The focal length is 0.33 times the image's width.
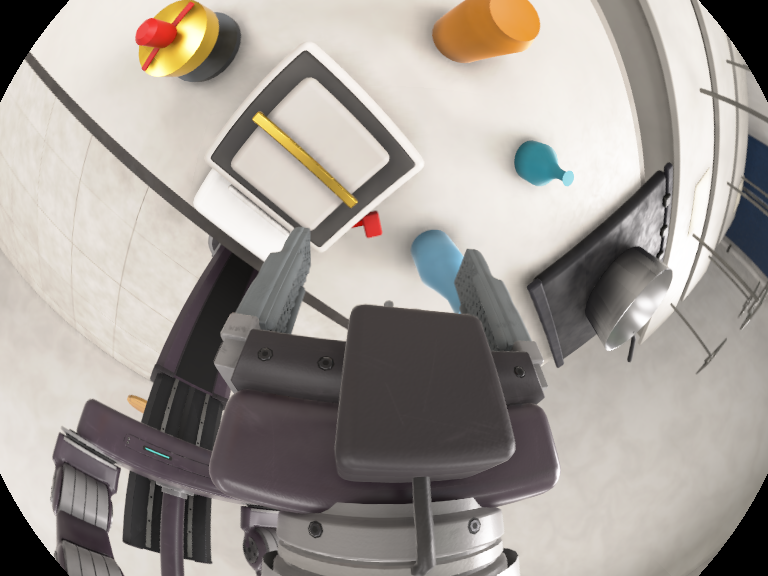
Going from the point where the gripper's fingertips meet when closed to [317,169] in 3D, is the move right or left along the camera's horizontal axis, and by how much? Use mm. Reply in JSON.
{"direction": "left", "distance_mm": 59}

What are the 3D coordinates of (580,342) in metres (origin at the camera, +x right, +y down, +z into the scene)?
(0.687, 0.190, 0.702)

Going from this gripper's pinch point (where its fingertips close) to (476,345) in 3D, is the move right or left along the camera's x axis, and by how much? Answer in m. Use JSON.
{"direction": "right", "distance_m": 0.018}

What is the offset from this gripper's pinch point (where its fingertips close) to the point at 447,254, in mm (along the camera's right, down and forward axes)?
(85, -26, 186)

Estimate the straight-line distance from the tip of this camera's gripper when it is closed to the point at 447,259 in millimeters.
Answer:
202

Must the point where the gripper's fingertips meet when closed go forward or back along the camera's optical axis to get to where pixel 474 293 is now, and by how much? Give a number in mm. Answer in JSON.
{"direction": "back", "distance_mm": 22}

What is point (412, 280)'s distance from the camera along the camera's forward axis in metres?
0.457

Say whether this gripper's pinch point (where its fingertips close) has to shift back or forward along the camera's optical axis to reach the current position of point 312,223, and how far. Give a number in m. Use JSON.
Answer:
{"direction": "forward", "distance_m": 0.081}

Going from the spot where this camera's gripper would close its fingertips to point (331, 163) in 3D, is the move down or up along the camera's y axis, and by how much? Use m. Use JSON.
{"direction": "up", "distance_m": 0.089}

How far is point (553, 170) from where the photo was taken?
28.0 cm

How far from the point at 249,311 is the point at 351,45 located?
323 millimetres

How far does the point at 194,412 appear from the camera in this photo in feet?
1.609

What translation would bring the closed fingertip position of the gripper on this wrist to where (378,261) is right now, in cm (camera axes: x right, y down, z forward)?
(-1.1, -2.4, 26.3)

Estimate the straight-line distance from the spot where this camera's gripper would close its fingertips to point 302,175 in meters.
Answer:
0.120

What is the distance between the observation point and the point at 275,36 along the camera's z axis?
0.597 ft

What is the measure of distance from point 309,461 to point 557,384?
3.274 m

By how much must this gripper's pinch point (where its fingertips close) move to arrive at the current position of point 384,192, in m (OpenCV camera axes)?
(-0.002, -0.078, 0.095)

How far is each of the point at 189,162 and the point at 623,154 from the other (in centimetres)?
79.0

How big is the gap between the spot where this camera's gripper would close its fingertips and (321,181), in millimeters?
106

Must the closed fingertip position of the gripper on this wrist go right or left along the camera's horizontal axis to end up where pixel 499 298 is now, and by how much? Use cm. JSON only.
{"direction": "right", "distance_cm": 5.4}
